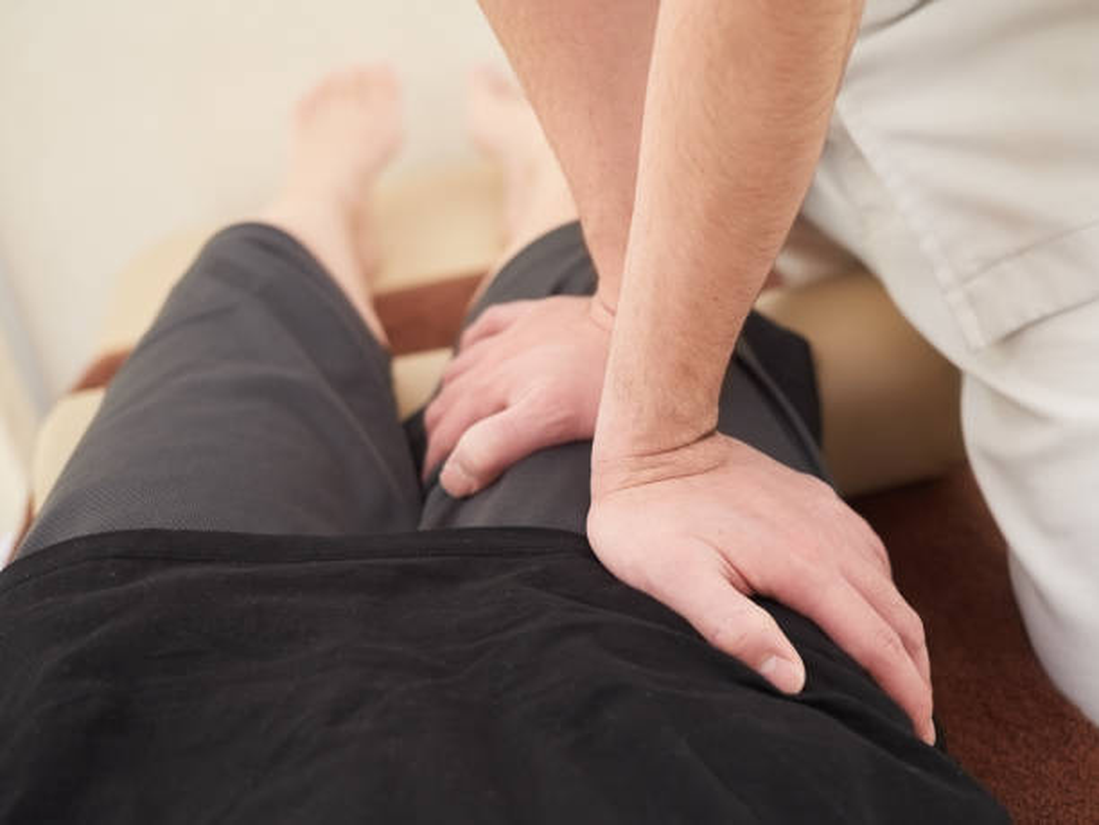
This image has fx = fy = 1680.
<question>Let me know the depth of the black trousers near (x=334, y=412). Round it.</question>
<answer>approximately 101 centimeters</answer>
